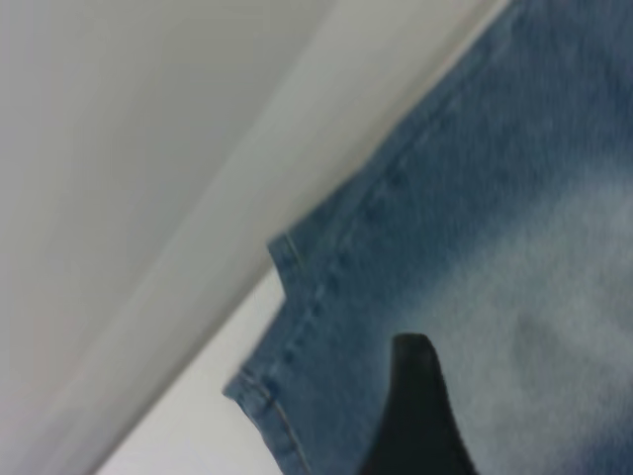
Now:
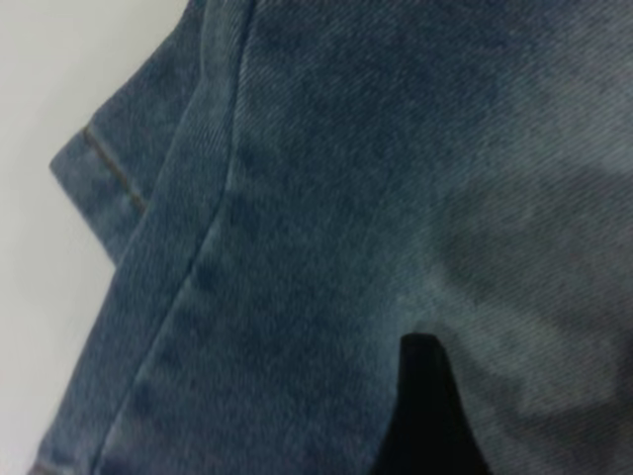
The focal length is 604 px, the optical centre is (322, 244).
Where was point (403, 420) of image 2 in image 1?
on the gripper
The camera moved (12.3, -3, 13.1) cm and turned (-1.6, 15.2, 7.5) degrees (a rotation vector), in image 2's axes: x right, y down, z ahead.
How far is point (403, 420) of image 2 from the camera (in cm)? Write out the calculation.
In image 1: it moves with the camera, so can't triangulate
Estimated depth: about 9.4 cm
